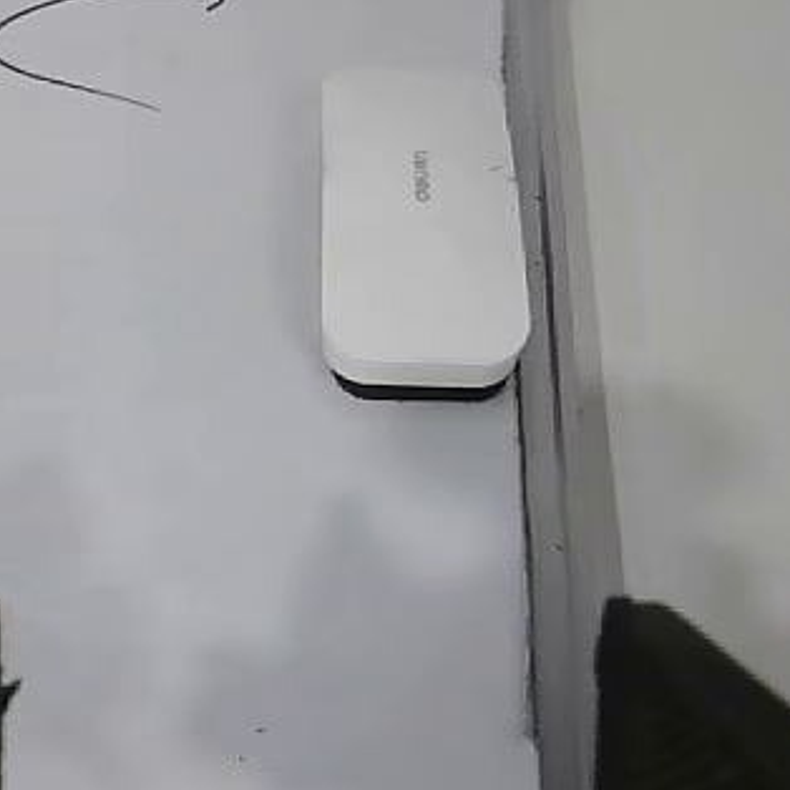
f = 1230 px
Find the true width of the white rounded-rectangular plastic eraser. Tell me briefly.

Approximately 2.3 inches.

